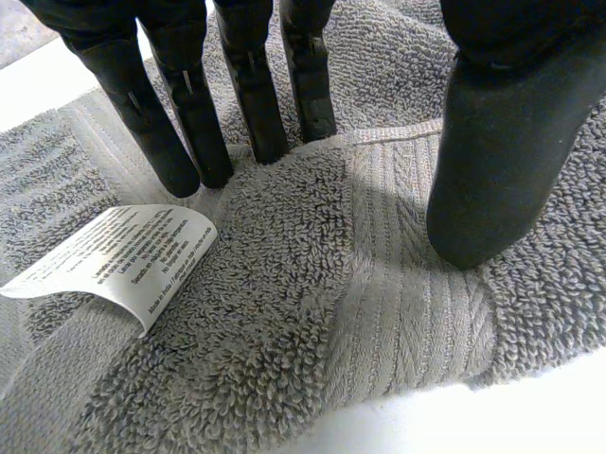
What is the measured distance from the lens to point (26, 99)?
1.225ft

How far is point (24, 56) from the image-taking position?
451mm

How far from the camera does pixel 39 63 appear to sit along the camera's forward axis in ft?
1.40

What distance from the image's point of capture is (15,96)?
384mm
